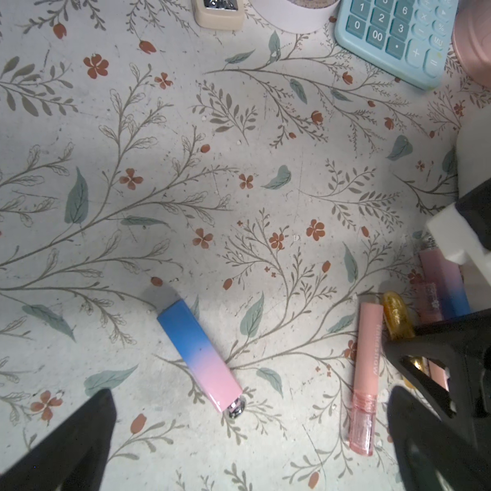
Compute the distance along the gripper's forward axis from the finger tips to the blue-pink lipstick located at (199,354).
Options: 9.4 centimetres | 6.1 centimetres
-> 6.1 centimetres
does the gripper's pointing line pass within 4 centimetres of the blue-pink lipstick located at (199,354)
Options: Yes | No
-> No
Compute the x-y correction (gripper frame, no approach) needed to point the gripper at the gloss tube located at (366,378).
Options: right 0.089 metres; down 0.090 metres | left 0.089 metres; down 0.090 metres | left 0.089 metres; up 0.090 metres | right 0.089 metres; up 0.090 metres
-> right 0.089 metres; down 0.090 metres
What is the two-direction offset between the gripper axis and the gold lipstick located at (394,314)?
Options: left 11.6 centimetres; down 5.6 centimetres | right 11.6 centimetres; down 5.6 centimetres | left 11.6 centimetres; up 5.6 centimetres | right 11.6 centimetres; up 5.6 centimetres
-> right 11.6 centimetres; down 5.6 centimetres
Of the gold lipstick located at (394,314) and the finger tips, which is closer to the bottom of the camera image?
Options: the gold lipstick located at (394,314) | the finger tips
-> the finger tips
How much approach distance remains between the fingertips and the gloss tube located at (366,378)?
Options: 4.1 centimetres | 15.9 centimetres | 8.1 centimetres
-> 8.1 centimetres
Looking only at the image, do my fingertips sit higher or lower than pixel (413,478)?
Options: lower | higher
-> higher
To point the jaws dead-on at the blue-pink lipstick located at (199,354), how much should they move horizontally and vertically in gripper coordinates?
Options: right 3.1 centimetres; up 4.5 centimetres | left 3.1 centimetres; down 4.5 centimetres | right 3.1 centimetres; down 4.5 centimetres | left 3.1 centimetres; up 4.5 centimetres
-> left 3.1 centimetres; down 4.5 centimetres
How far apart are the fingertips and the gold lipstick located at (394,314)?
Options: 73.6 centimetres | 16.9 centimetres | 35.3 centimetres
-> 16.9 centimetres
